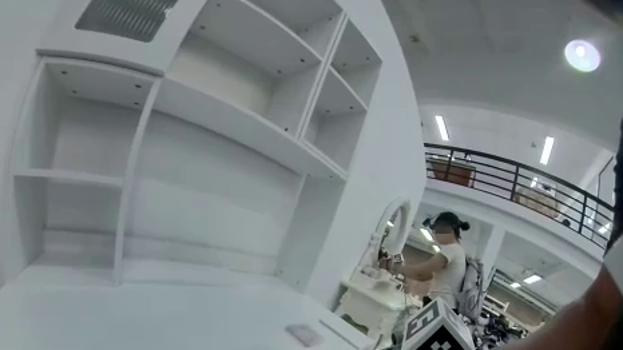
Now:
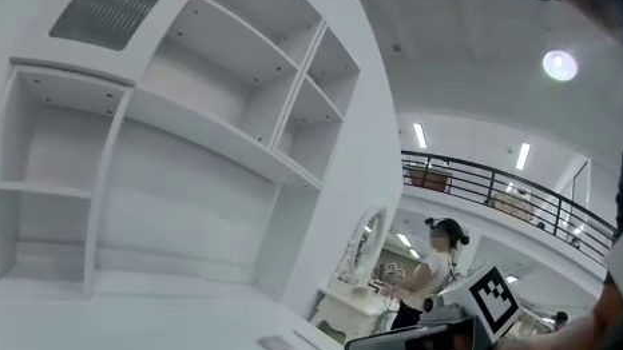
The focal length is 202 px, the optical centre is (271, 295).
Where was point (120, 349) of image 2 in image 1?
[152, 332]
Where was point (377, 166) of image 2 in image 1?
[401, 158]
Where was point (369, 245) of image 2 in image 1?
[392, 239]
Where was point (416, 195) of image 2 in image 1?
[439, 189]
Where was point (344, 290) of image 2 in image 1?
[366, 284]
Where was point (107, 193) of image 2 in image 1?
[135, 183]
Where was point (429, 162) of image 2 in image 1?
[452, 155]
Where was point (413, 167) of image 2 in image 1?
[436, 160]
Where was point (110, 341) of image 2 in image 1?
[141, 324]
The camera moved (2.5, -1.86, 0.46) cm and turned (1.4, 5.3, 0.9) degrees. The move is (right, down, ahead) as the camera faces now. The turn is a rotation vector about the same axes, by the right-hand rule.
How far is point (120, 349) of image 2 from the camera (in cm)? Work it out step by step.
Match in image 1: (152, 332)
Lens distortion: too large to triangulate
Depth by eye: about 32.3 cm
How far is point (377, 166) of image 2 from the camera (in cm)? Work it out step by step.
Match in image 1: (401, 158)
Lens distortion: too large to triangulate
Depth by eye: about 138.8 cm
